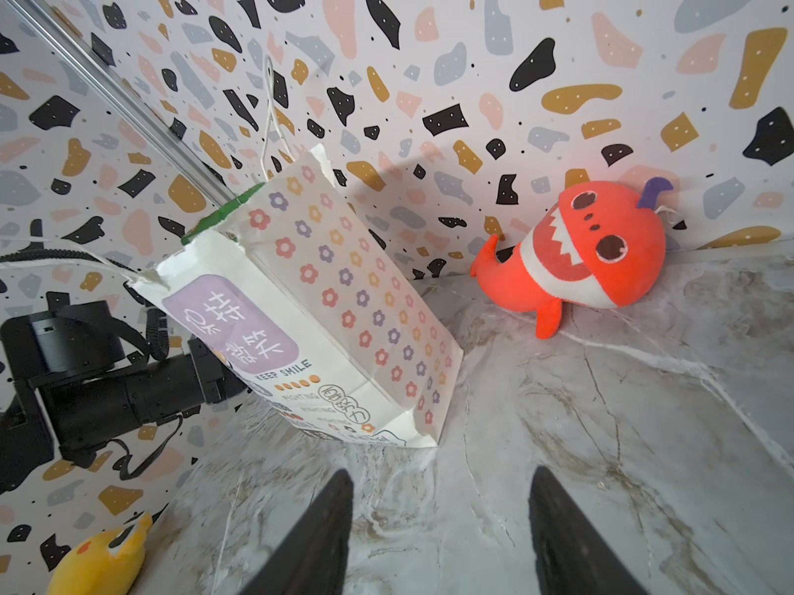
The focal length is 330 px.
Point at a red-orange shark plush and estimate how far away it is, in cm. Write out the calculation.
Pixel: (589, 259)
Edge pixels: (555, 204), (619, 306)
Size in pixels = sqrt((619 - 555)^2 + (306 - 204)^2) = 120 px
Real size: about 11.0 cm
Distance from the camera = focal length * real size / size in pixels = 330 * 11.0 / 120 = 30.2 cm
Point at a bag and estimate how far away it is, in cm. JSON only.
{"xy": [285, 286], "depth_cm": 23.7}
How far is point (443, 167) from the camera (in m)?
0.423
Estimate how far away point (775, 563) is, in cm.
17.8
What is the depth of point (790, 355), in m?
0.233
